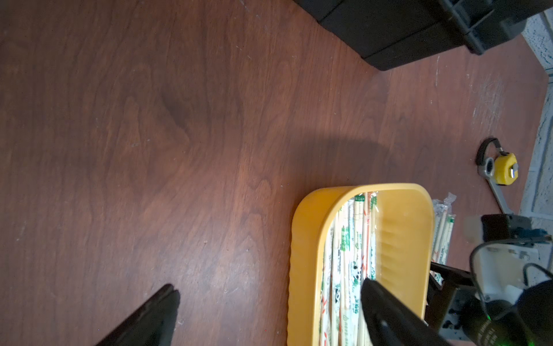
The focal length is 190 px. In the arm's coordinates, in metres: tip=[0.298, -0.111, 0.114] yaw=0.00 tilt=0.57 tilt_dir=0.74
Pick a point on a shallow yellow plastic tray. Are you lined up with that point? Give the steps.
Shallow yellow plastic tray: at (406, 210)
Going straight down, the gripper lands at: (227, 222)
Offset right in the image ≈ 0.209 m
Offset up in the image ≈ -0.003 m
Image right, in the arm's axes = (cos(yaw), sin(yaw)) = (cos(0.00), sin(0.00)) = (1.000, 0.000)
Image up, in the arm's axes = (-sin(yaw), cos(yaw)) = (0.000, 1.000)
Move = offset right · image right + offset up · image up = 0.209 · (1.000, 0.000) + (-0.003) · (0.000, 1.000) = (0.209, -0.003) m
Target = tip + move = (0.298, -0.111) + (0.209, -0.003) = (0.507, -0.114) m
Length of the move = √(0.209² + (-0.003)²) = 0.209 m
Lined up (within 0.02 m)? 0.209 ≥ 0.02, so no
